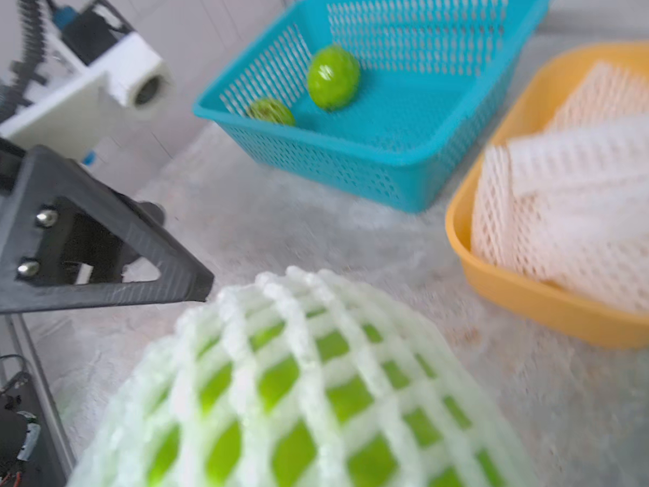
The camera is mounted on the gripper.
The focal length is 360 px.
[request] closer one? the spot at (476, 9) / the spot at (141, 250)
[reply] the spot at (141, 250)
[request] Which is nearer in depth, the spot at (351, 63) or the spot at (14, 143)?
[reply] the spot at (14, 143)
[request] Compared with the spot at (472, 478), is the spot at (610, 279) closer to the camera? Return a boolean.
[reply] false
